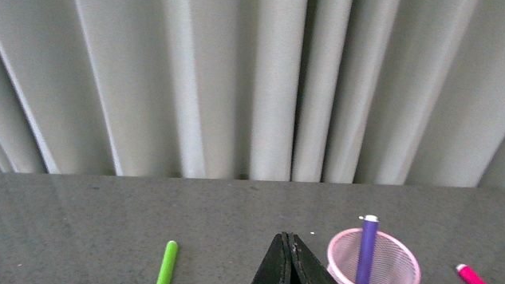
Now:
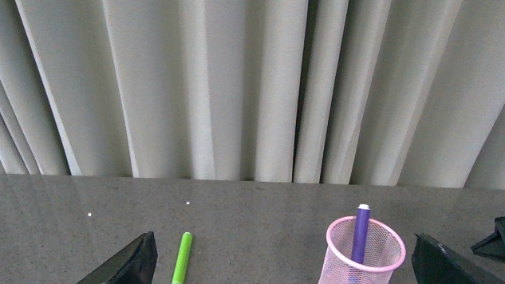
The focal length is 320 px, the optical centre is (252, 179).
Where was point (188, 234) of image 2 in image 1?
[173, 243]
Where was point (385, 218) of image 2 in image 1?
[392, 222]
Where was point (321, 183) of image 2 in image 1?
[322, 182]
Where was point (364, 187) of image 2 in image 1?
[368, 187]
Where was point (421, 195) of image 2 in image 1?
[431, 196]
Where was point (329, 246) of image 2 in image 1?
[329, 263]
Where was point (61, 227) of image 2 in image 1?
[33, 234]
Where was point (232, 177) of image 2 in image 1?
[225, 174]
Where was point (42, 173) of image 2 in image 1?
[16, 171]
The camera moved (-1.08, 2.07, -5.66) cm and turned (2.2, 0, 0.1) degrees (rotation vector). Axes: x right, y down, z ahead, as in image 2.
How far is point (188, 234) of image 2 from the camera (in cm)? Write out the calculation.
Same point in image 1: (173, 243)
Lens distortion: small
Corrected for the turn = (173, 243) rotated by (-2.2, 0, -0.1) degrees = (172, 256)
Shift in y = 256 - 234 = 22 px
Pixels from centre = 256 - 179 = 77 px
Depth = (focal length * move down - pixels from centre * move ahead) / shift = (320 * 2.07 - 77 * (-5.66)) / 22 = (662.4 - (-435.82)) / 22 = 1098.22 / 22 = 49.9 cm
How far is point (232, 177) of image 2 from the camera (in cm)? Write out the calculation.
Same point in image 1: (225, 174)
Lens distortion: small
Corrected for the turn = (225, 174) rotated by (-2.2, 0, -0.1) degrees = (225, 186)
Shift in y = 186 - 177 = 9 px, too small to triangulate
Depth ≈ 67.9 cm
